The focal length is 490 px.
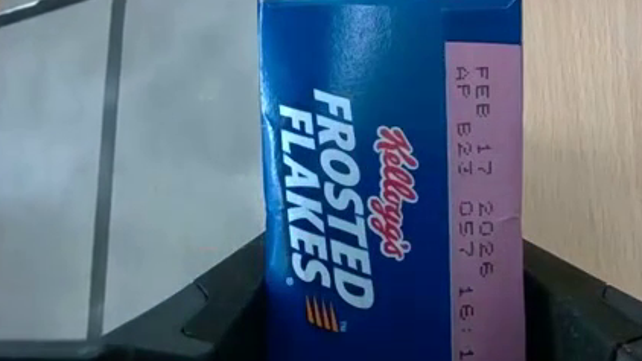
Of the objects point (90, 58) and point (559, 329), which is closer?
point (559, 329)

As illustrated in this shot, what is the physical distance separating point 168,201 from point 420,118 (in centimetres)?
162.6

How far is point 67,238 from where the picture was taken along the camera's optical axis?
1.817 meters

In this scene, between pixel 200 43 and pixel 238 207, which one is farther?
pixel 200 43

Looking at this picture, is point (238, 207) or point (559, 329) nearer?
point (559, 329)

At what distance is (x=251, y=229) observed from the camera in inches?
57.18

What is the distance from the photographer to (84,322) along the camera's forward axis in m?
1.723

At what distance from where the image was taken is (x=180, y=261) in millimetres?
1562

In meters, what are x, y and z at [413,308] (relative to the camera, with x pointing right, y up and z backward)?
(0.014, -0.019, -0.073)

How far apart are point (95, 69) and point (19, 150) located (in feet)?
1.609

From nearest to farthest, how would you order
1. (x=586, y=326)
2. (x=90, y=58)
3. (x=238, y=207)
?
(x=586, y=326) < (x=238, y=207) < (x=90, y=58)

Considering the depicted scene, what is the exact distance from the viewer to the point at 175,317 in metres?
0.066

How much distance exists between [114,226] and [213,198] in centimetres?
42.5

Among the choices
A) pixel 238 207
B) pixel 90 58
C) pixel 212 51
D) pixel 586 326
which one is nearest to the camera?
pixel 586 326

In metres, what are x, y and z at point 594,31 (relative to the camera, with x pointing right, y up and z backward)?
(0.104, 0.057, -0.179)

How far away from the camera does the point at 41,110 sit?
1.976 m

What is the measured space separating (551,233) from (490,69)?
12.8 cm

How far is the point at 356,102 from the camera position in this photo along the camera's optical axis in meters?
0.072

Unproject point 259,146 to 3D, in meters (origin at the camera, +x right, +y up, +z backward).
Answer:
(-0.181, 0.101, -1.475)

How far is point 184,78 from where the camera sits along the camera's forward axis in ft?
5.404

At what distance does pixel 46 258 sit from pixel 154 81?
30.34 inches

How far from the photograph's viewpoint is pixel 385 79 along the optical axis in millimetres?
72
